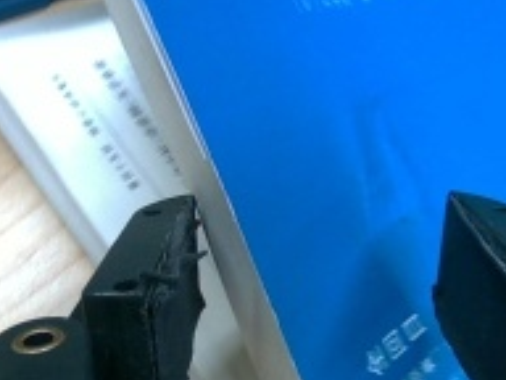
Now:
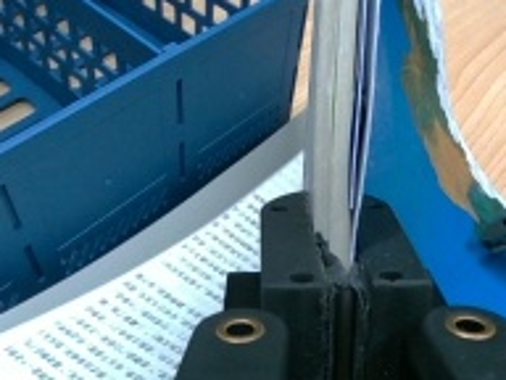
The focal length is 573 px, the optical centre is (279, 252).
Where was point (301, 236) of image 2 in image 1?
moved
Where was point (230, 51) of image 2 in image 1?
out of view
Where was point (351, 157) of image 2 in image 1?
moved
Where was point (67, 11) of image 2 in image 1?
out of view
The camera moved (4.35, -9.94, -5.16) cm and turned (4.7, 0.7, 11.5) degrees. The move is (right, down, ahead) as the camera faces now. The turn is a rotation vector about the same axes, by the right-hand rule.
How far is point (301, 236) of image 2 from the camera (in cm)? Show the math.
Same point in image 1: it moved, so can't triangulate
Depth ≈ 10.0 cm
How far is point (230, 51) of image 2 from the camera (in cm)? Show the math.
Same point in image 1: out of view, so can't triangulate
Depth ≈ 24.7 cm
